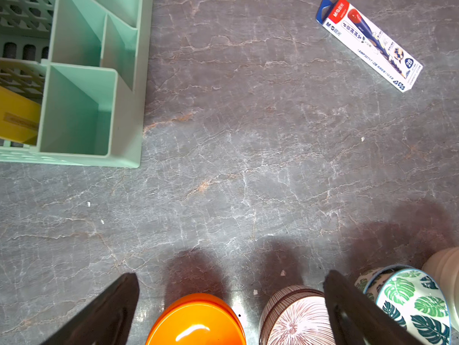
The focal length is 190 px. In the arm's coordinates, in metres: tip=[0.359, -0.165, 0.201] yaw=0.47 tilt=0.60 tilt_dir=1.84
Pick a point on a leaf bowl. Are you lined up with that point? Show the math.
Leaf bowl: pixel (410, 297)
Going straight down, the gripper lands at: (213, 224)
Offset right in the picture ≈ 0.279 m
Offset up in the picture ≈ -0.097 m
Picture right, in the arm's axes = (cos(yaw), sin(yaw)) = (cos(0.47), sin(0.47)) = (0.892, 0.453)
Picture up, in the arm's axes = (-sin(yaw), cos(yaw)) = (-0.453, 0.892)
Move = offset right · picture right + offset up · picture up = 0.279 · (0.892, 0.453) + (-0.097) · (-0.453, 0.892) = (0.293, 0.040) m
Target = tip + move = (0.359, -0.165) + (0.293, 0.040) = (0.652, -0.125) m
Length of the move = √(0.293² + 0.040²) = 0.296 m
Lined up (within 0.02 m)? 0.296 ≥ 0.02, so no
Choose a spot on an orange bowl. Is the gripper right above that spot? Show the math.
Orange bowl: pixel (198, 320)
Going straight down, the gripper lands at: (213, 224)
Offset right in the picture ≈ -0.019 m
Offset up in the picture ≈ -0.098 m
Picture right, in the arm's axes = (cos(yaw), sin(yaw)) = (cos(0.47), sin(0.47)) = (0.892, 0.453)
Picture up, in the arm's axes = (-sin(yaw), cos(yaw)) = (-0.453, 0.892)
Move = offset right · picture right + offset up · picture up = -0.019 · (0.892, 0.453) + (-0.098) · (-0.453, 0.892) = (0.027, -0.096) m
Target = tip + move = (0.359, -0.165) + (0.027, -0.096) = (0.386, -0.261) m
Length of the move = √(0.027² + (-0.096)²) = 0.100 m
Lined up (within 0.02 m)? 0.100 ≥ 0.02, so no
